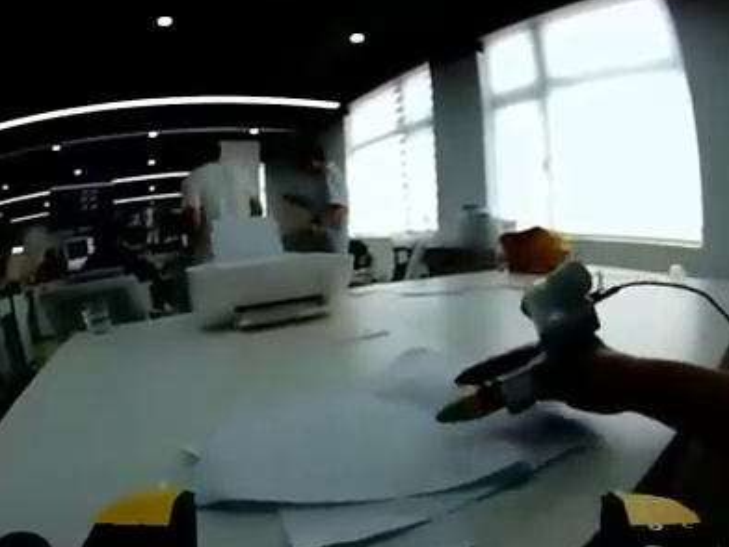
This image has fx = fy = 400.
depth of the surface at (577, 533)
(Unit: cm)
19.6 cm.

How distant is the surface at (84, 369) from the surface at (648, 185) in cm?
270.9 cm.

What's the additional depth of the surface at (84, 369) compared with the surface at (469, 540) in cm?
39.9 cm.

